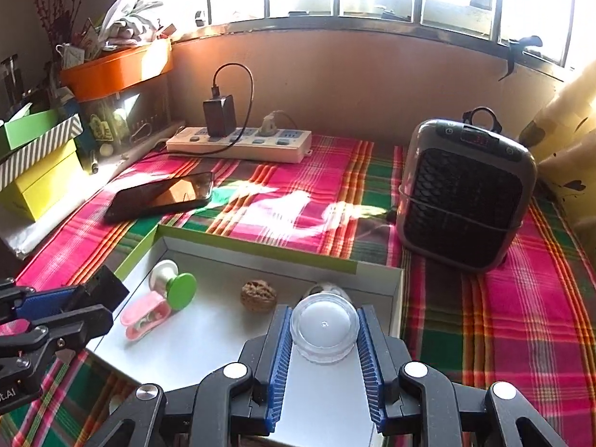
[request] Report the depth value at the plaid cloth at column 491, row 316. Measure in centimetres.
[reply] Looks like 22.9 centimetres.
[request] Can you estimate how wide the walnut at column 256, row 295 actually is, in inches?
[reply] That'd be about 1.1 inches.
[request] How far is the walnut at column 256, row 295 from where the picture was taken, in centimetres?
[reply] The walnut at column 256, row 295 sits about 22.0 centimetres away.
